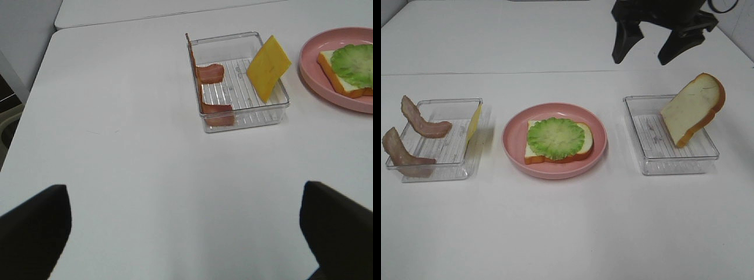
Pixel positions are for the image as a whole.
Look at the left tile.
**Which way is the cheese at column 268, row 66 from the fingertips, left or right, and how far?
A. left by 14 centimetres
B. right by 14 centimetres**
B. right by 14 centimetres

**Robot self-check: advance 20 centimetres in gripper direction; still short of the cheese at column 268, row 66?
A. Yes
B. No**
A. Yes

